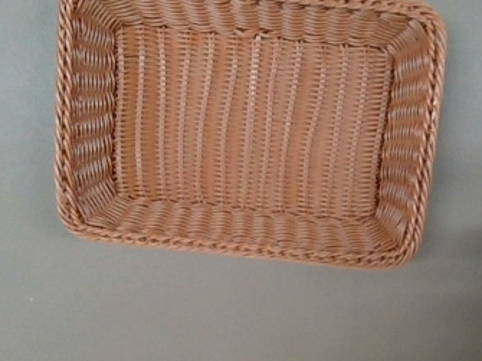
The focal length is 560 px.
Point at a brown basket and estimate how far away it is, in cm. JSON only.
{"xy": [241, 117], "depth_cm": 55.8}
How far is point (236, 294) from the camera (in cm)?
59.9
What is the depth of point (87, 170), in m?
0.536
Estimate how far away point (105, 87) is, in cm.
54.3
